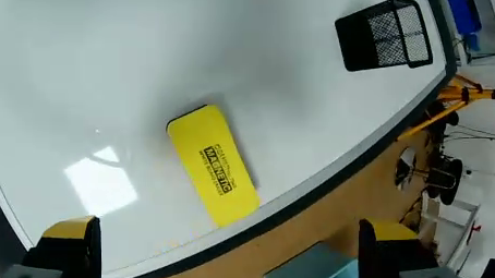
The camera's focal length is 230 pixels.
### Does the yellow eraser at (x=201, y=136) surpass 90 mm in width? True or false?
False

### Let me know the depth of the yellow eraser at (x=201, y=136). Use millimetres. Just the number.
190

